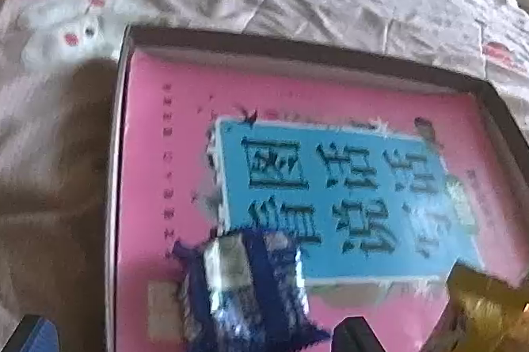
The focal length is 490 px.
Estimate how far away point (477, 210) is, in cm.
30.4
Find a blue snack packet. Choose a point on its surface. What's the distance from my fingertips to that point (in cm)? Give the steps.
Where the fingertips would meet: pixel (198, 323), depth ≈ 13.1 cm
Blue snack packet: pixel (246, 312), depth ≈ 21.0 cm
Ahead = object depth − fingertip depth = 21.0 − 13.1 = 7.9 cm
Right of the fingertips ≈ 2.1 cm
Down from the fingertips ≈ 1.6 cm
Straight-line distance = √(ahead² + right² + down²) = √(7.9² + 2.1² + 1.6²) = 8.3 cm
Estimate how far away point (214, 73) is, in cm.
33.3
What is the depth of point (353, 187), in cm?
29.5
